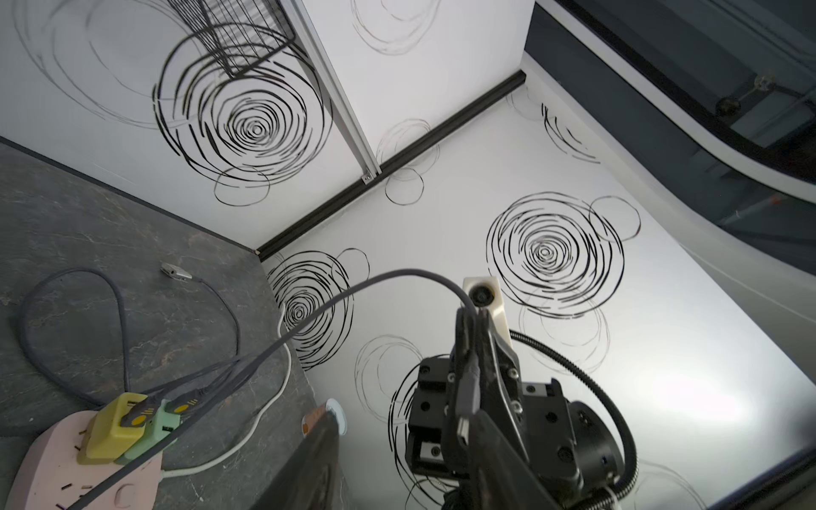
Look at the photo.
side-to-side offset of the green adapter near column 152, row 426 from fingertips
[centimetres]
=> left by 24.2 cm
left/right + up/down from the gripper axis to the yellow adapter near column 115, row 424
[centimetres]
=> left by 25.4 cm, down by 14.6 cm
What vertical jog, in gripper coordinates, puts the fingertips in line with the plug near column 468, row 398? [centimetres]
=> down by 3.1 cm
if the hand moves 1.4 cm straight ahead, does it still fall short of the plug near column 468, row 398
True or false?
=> true
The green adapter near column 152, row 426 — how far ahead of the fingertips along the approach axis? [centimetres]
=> about 11.3 cm
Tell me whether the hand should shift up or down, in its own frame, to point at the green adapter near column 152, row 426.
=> down
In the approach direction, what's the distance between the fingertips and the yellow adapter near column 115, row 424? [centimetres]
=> about 9.9 cm
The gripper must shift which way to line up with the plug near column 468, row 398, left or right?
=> right
